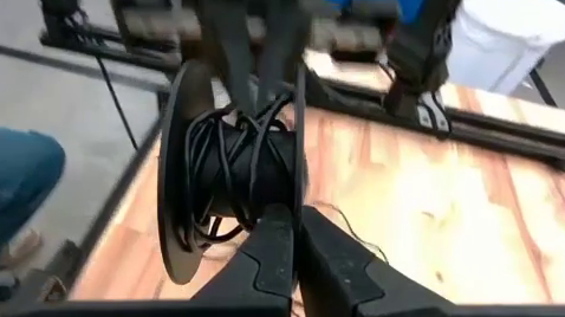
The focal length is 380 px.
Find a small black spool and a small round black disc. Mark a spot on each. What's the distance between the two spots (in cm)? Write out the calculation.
Small black spool: at (231, 166), depth ≈ 11.9 cm
Small round black disc: at (192, 98), depth ≈ 13.1 cm
Offset across the image ≈ 2.7 cm
Depth offset = 13.1 - 11.9 = 1.2 cm
Distance = √(offset across the image² + depth offset²) = √(2.7² + 1.2²) = 3.0 cm
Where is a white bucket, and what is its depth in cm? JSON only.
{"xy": [512, 23], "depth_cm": 150.2}
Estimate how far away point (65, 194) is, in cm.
137.6
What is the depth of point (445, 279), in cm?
46.1
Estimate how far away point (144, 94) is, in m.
1.821
